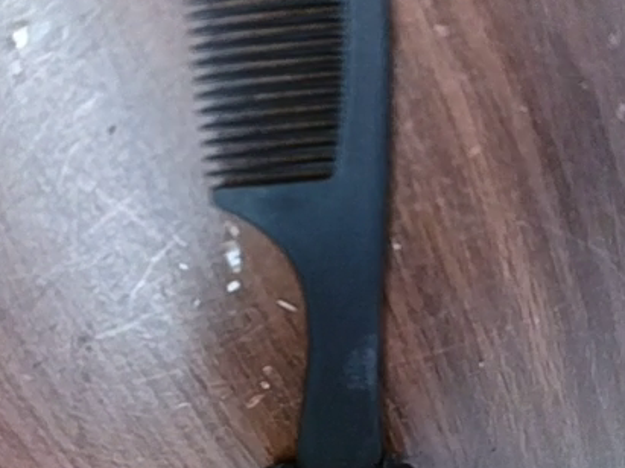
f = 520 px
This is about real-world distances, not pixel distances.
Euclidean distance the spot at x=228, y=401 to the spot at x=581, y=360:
0.066 m.
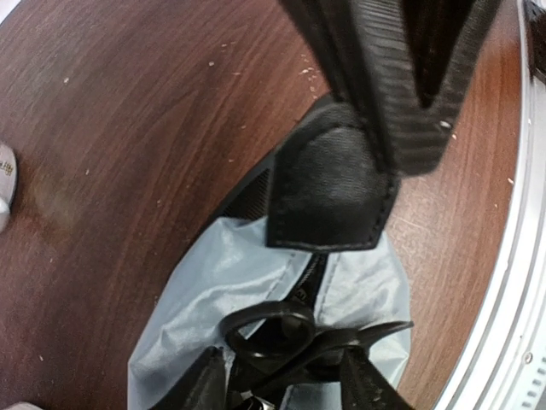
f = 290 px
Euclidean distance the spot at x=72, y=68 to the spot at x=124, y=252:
0.197 m.
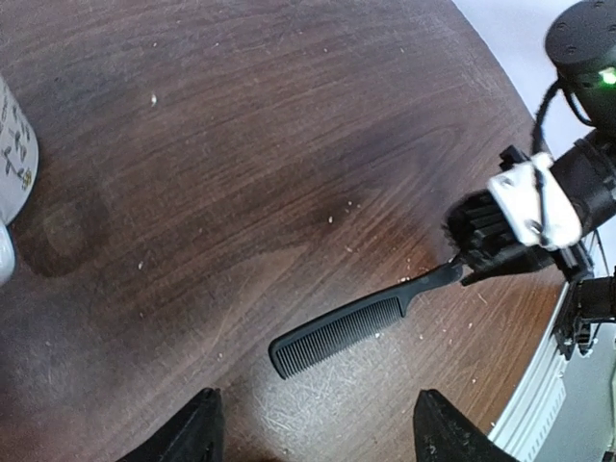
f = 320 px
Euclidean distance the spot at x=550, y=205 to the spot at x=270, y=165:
0.175 m.
